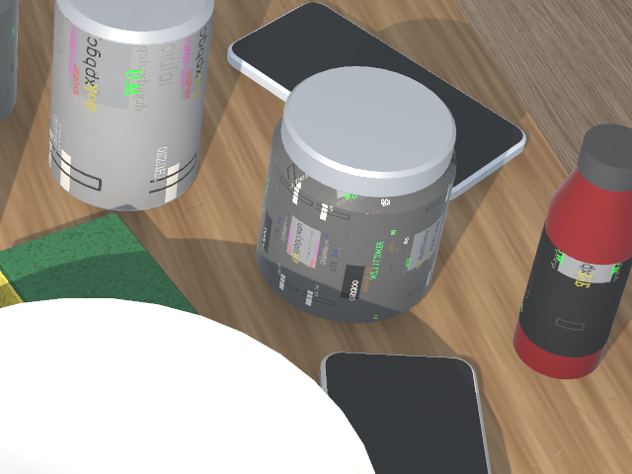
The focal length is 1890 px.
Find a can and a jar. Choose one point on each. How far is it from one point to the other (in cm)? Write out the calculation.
Can: at (127, 99), depth ≈ 87.7 cm
Jar: at (356, 195), depth ≈ 83.6 cm
Gap in the image plane ≈ 11.5 cm
Depth gap = 87.7 - 83.6 = 4.1 cm
Total distance = √(gap in the image plane² + depth gap²) = √(11.5² + 4.1²) = 12.2 cm
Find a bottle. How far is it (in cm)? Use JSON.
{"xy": [581, 261], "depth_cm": 83.3}
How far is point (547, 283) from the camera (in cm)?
85.2
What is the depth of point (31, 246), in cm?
86.2
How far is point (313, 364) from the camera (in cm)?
86.9
